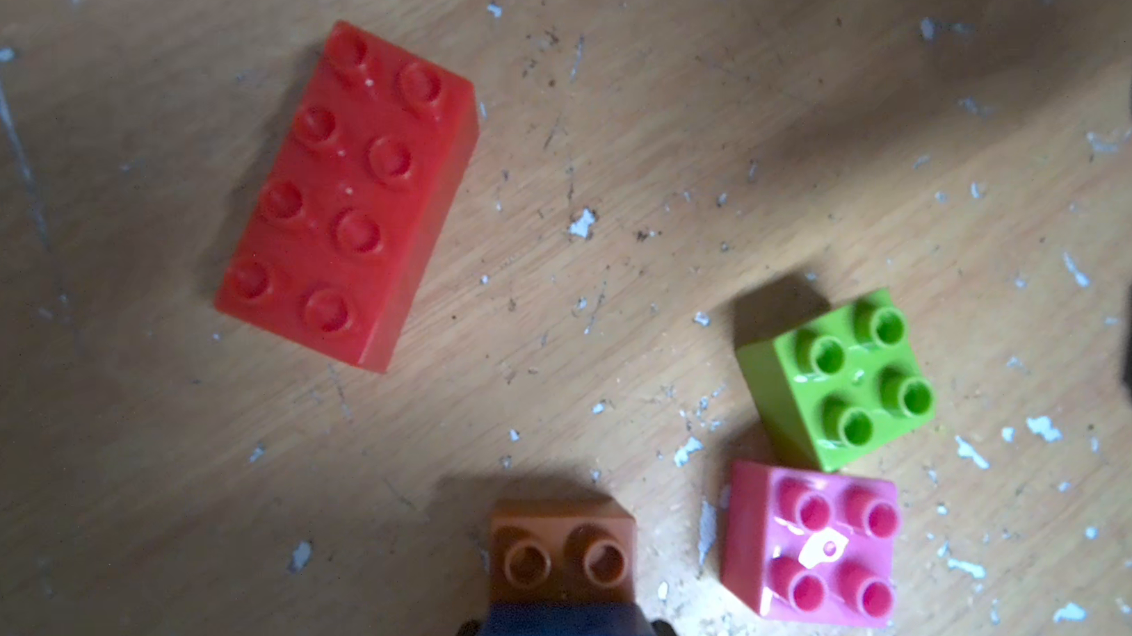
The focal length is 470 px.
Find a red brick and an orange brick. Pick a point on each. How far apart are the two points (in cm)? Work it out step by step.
Red brick: at (347, 194), depth ≈ 9.4 cm
Orange brick: at (564, 556), depth ≈ 9.3 cm
Gap in the image plane ≈ 8.0 cm
Depth gap = 9.4 - 9.3 = 0.1 cm
Straight-line distance = √(gap in the image plane² + depth gap²) = √(8.0² + 0.1²) = 8.0 cm
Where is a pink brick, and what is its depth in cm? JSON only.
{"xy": [813, 544], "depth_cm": 10.4}
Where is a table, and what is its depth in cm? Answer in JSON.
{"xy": [90, 462], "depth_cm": 10.4}
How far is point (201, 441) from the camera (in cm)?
10.7
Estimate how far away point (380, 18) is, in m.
0.115
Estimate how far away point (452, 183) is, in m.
0.108
